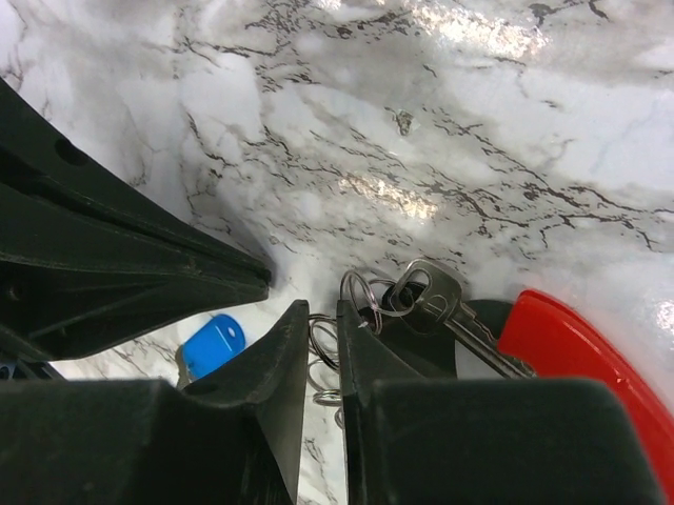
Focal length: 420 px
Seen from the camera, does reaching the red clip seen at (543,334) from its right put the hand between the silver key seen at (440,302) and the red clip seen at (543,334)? no
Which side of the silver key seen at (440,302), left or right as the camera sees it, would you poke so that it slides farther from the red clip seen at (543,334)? right
